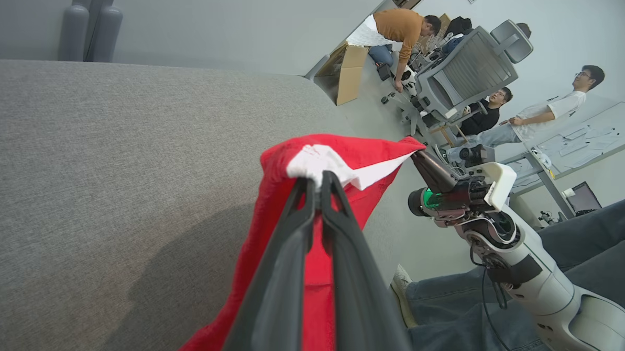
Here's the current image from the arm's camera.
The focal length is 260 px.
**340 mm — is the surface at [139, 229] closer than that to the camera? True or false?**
True

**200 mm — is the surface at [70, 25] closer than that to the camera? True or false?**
False

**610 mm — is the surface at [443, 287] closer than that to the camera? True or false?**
False

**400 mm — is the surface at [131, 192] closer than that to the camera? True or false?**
True

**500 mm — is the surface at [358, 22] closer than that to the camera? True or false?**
False

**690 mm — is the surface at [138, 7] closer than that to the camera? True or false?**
True

